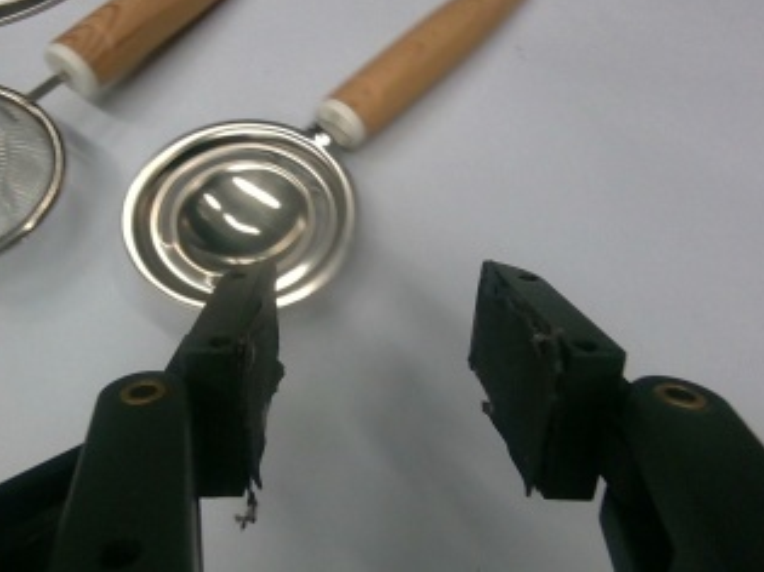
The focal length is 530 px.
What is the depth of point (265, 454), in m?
0.15
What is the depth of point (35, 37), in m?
0.22
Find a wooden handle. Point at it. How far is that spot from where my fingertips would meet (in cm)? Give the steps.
Where the fingertips would meet: pixel (365, 311), depth ≈ 11.2 cm
Wooden handle: pixel (391, 81), depth ≈ 18.4 cm
Forward = object depth − fingertip depth = 18.4 − 11.2 = 7.2 cm
Right of the fingertips ≈ 1.5 cm
Down from the fingertips ≈ -7.6 cm
Straight-line distance = √(forward² + right² + down²) = √(7.2² + 1.5² + (-7.6)²) = 10.6 cm
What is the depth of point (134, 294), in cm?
16.9
